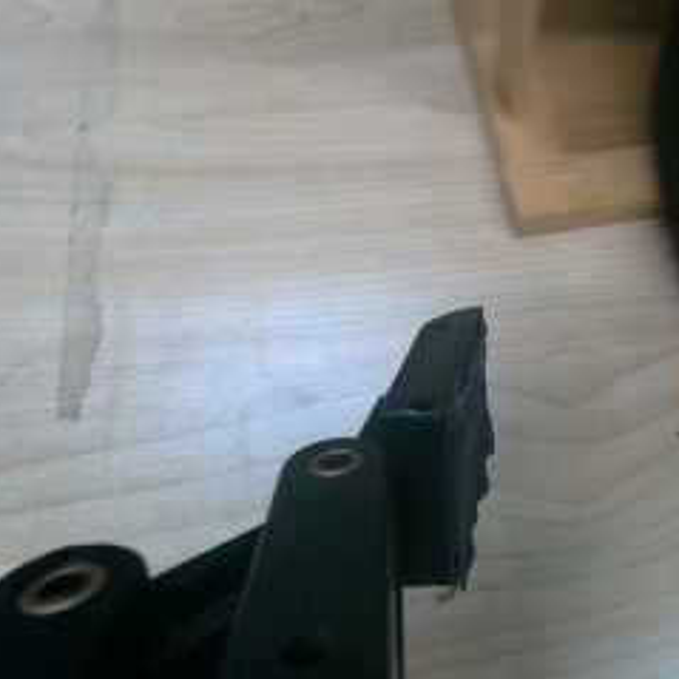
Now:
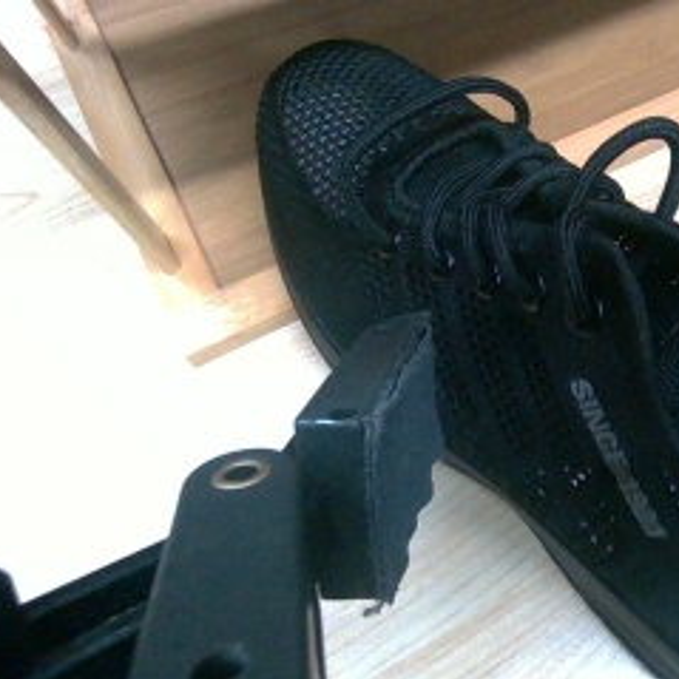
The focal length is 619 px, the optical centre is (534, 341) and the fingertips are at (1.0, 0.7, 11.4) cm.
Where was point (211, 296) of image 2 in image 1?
[556, 159]
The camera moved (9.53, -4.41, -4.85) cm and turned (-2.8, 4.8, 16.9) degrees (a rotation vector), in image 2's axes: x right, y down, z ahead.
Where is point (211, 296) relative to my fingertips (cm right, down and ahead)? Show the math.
In image 1: (556, 159)
Lens distortion: small
With the camera's turn undone = (556, 159) rotated by (2.8, -4.8, -16.9) degrees = (445, 134)
Disparity in x = 445 − 211 = 234 px
Pixels from centre = 445 − 534 = -89 px
Depth = (focal length × move right − pixels from centre × move ahead) ÷ disparity = (619 × 9.53 − (-89) × (-4.85)) ÷ 234 = (5899.07 − 431.65) ÷ 234 = 5467.42 ÷ 234 = 23.4 cm
Right of the camera = (x − centre x) × depth ÷ focal length = (211 − 534) × 23.4 ÷ 619 = -12.2 cm
Down from the camera = (y − centre y) × depth ÷ focal length = (296 − 341) × 23.4 ÷ 619 = -1.7 cm
From the fingertips = (right, down, depth) − fingertips = (-12.2, -1.7, 23.4) − (1.0, 0.7, 11.4) = (-13.2, -2.4, 12.0) cm
Between the fingers? no
